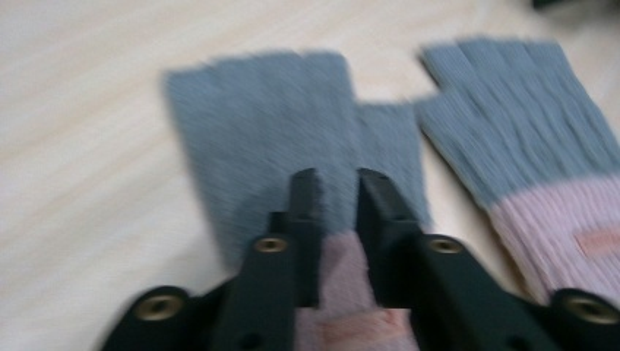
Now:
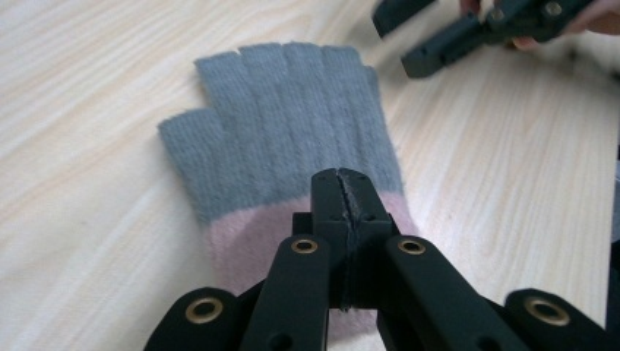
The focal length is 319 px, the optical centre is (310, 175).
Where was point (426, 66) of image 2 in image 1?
moved
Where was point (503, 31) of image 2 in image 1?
moved
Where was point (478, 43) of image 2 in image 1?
moved
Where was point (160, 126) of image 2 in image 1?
moved
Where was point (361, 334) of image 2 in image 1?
hidden
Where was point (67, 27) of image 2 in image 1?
out of view
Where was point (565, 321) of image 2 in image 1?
on the gripper
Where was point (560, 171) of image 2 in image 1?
out of view
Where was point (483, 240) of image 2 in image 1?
out of view
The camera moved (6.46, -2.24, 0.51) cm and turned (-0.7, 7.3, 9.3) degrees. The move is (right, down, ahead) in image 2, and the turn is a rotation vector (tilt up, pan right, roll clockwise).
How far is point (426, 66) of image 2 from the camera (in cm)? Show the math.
In image 1: it moved, so can't triangulate
Depth ≈ 17.9 cm
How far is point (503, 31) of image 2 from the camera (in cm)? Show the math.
In image 1: it moved, so can't triangulate
Depth ≈ 16.6 cm
